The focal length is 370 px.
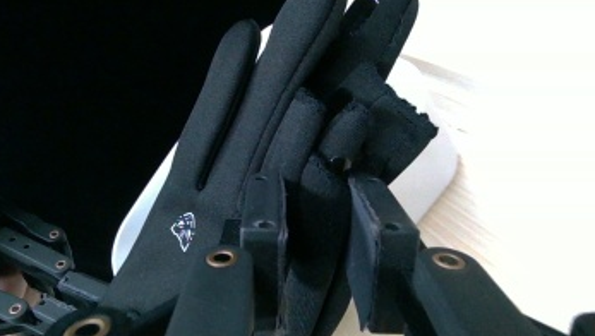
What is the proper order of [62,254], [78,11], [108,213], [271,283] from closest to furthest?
1. [271,283]
2. [62,254]
3. [78,11]
4. [108,213]

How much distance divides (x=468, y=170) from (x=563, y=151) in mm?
56

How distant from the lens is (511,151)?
26.4 centimetres

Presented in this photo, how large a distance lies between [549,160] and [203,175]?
23.4cm

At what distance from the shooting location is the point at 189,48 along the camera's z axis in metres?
0.88

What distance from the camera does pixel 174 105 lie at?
0.92m

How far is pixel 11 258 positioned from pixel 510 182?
0.31 metres

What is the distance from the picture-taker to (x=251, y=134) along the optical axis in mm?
103

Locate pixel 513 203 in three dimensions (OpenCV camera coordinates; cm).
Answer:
(14.0, 2.3, 25.0)

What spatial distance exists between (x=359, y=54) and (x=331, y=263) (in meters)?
0.06

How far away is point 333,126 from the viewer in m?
0.09

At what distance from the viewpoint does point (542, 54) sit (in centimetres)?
27.9

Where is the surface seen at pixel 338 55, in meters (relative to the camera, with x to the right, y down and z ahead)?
(0.011, -0.031, 0.103)

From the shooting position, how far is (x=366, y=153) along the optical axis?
0.10 meters

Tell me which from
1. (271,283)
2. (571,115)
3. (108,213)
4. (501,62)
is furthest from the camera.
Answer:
(108,213)

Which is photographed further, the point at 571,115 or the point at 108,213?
the point at 108,213

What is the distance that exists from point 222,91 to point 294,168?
3.6 centimetres

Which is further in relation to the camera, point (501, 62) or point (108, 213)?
point (108, 213)

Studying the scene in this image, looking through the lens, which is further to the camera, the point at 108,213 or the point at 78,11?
the point at 108,213

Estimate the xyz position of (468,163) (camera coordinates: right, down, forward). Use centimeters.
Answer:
(12.4, -0.3, 27.8)

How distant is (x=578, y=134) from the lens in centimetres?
24.5

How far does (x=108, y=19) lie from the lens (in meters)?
0.77

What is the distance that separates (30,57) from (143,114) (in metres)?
0.25
